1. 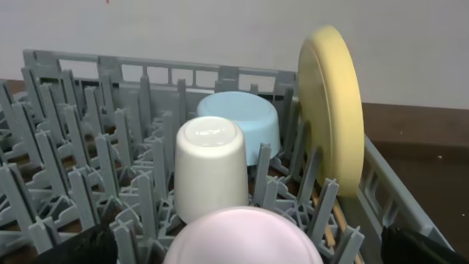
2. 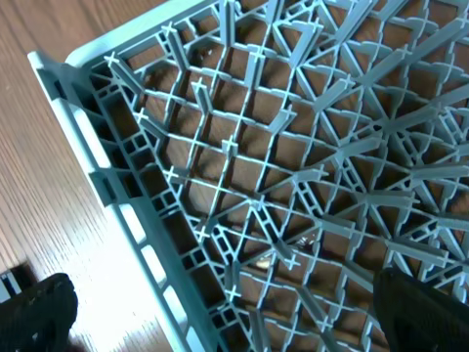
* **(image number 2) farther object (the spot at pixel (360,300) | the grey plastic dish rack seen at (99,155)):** spot at pixel (360,300)
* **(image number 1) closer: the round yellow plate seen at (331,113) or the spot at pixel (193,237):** spot at pixel (193,237)
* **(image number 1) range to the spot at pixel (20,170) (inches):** 13.2
